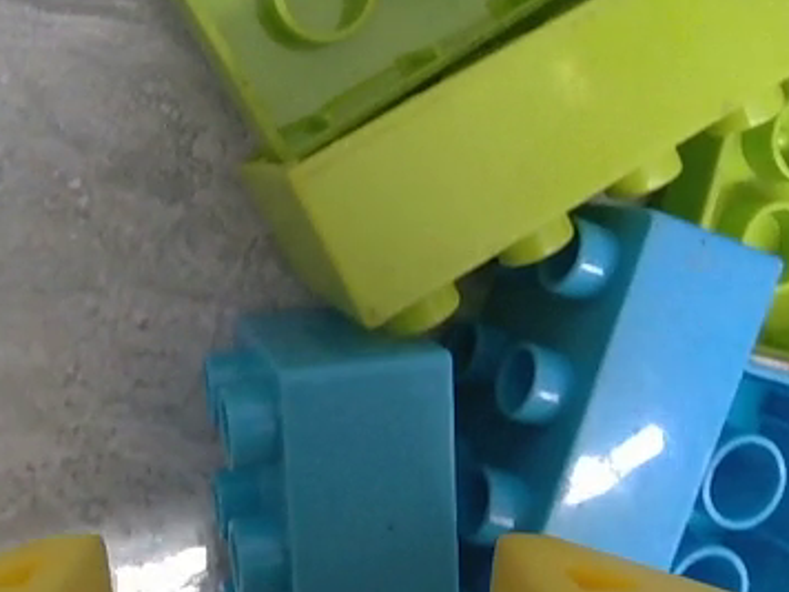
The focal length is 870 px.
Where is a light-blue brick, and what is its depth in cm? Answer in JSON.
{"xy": [333, 499], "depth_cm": 9.2}
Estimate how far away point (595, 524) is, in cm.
10.1
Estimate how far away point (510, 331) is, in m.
0.114
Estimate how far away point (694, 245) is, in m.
0.099
